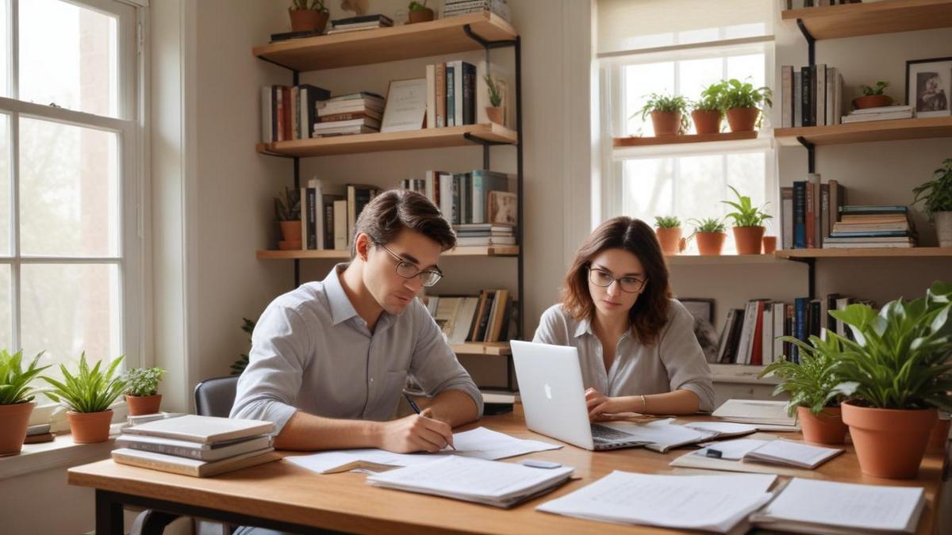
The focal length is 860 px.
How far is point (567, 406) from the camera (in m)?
1.816
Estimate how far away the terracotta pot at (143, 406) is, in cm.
300.8
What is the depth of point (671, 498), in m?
1.289
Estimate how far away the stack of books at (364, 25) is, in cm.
345.3
